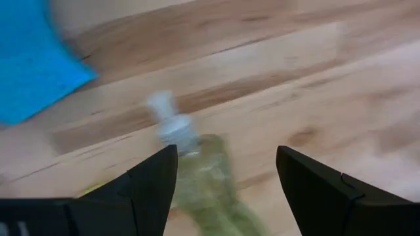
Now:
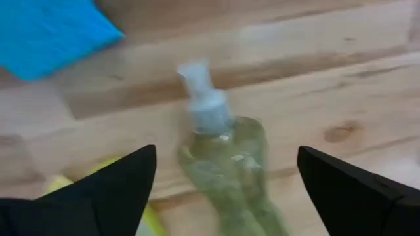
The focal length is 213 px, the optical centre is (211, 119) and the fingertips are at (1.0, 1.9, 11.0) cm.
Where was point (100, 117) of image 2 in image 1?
[81, 149]
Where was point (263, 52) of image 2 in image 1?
[221, 77]
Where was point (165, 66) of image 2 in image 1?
[136, 98]
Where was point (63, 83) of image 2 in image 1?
[46, 123]
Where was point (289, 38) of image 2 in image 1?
[242, 62]
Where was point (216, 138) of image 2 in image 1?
[185, 155]
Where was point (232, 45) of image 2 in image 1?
[193, 73]
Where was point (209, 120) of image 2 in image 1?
[176, 141]
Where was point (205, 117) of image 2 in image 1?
[173, 138]
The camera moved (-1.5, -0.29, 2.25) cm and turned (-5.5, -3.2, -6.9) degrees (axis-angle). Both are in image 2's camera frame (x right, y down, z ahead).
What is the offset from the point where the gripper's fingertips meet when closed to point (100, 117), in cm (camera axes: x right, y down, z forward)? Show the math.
In image 1: (81, 149)
Lens distortion: small
Corrected for the turn = (81, 149) rotated by (5.5, 3.2, 6.9) degrees = (96, 113)
Parallax in x = 96 − 100 = -4 px, too small to triangulate
Estimated depth ≈ 15.9 cm
Right of the camera = (x − centre x) × depth ÷ focal length = (100 − 211) × 15.9 ÷ 213 = -8.3 cm
Down from the camera = (y − centre y) × depth ÷ focal length = (117 − 119) × 15.9 ÷ 213 = -0.1 cm
From the fingertips = (right, down, depth) − fingertips = (-8.3, -0.1, 15.9) − (1.0, 1.9, 11.0) = (-9.3, -2.0, 4.9) cm
Between the fingers? no
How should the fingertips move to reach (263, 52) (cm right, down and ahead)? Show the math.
In image 1: (221, 77)
Lens distortion: small
Corrected for the turn = (221, 77) rotated by (5.5, 3.2, 6.9) degrees = (240, 57)
Parallax in x = 240 − 263 = -23 px
Pixels from centre = 240 − 211 = 29 px
Depth = (focal length × move right − pixels from centre × move ahead) ÷ parallax = (213 × (-1.5) − 29 × 2.25) ÷ (-23) = (-319.5 − 65.25) ÷ (-23) = -384.75 ÷ (-23) = 16.7 cm
Right of the camera = (x − centre x) × depth ÷ focal length = (263 − 211) × 16.7 ÷ 213 = 4.1 cm
Down from the camera = (y − centre y) × depth ÷ focal length = (52 − 119) × 16.7 ÷ 213 = -5.3 cm
From the fingertips = (right, down, depth) − fingertips = (4.1, -5.3, 16.7) − (1.0, 1.9, 11.0) = (3.1, -7.2, 5.7) cm
Between the fingers? no
